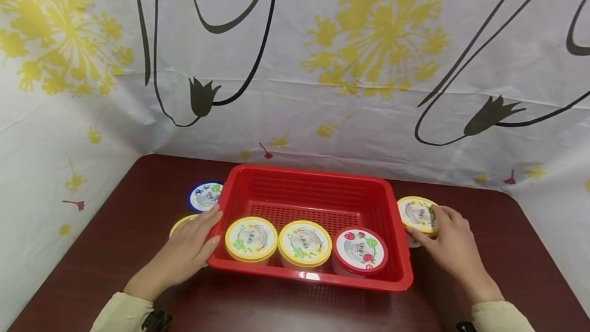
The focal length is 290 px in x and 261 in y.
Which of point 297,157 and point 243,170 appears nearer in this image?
point 243,170

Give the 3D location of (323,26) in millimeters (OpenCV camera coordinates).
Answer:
(48, -265, 502)

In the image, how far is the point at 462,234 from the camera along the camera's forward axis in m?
0.515

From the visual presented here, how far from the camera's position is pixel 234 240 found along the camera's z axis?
512 mm

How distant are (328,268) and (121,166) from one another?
0.559m

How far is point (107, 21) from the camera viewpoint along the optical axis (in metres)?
0.503

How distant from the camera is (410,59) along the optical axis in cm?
55.0

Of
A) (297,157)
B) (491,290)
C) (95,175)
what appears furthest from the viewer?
(297,157)

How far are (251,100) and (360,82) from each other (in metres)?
0.225

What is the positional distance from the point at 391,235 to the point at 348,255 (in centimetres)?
9.9

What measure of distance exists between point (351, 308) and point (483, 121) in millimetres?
496

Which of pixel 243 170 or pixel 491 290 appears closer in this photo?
pixel 491 290

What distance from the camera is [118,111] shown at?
1.979 feet

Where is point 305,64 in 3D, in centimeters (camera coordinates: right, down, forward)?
(1.8, -21.4, 55.4)

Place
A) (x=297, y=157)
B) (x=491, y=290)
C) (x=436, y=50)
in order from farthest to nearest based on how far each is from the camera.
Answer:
(x=297, y=157) → (x=436, y=50) → (x=491, y=290)

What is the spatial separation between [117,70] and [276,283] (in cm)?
57.1

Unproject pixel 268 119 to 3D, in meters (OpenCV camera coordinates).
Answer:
(-0.062, -0.119, 0.660)

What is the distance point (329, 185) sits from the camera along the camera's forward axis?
653mm

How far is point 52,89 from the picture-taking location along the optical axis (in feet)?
1.561

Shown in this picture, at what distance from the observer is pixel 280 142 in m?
0.714

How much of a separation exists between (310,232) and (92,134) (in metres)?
0.514

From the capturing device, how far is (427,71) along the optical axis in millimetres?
560

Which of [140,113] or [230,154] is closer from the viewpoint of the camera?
[140,113]
